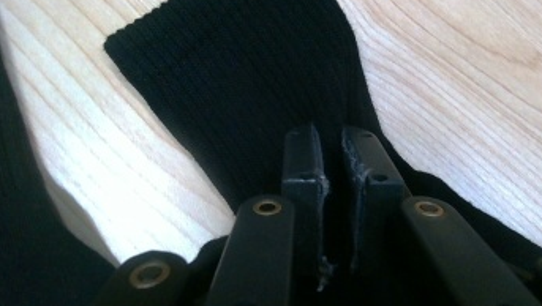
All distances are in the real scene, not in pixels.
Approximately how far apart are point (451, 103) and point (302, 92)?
0.192ft

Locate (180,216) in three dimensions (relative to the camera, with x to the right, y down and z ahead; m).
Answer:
(-0.028, 0.020, 0.111)

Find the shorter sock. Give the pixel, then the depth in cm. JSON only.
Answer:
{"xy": [236, 52], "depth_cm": 9.9}

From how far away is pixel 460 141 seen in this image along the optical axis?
0.114 meters

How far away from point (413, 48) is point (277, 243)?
9.5 cm

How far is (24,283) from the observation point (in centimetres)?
8.9

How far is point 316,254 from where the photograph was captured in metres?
0.079

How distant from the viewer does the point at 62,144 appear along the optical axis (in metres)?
0.116

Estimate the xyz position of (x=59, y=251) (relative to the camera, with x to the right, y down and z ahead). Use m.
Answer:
(-0.053, 0.025, 0.091)

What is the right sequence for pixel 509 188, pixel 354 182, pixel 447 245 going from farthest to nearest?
1. pixel 509 188
2. pixel 354 182
3. pixel 447 245

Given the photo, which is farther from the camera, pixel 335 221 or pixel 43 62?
pixel 43 62

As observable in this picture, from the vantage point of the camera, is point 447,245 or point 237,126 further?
point 237,126

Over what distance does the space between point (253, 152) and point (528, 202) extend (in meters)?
0.094

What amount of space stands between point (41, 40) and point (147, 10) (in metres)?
0.037

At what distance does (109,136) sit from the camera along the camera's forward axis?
0.116m

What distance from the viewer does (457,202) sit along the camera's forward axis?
10.3 centimetres

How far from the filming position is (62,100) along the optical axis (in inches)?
4.66

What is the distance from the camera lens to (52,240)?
0.300ft
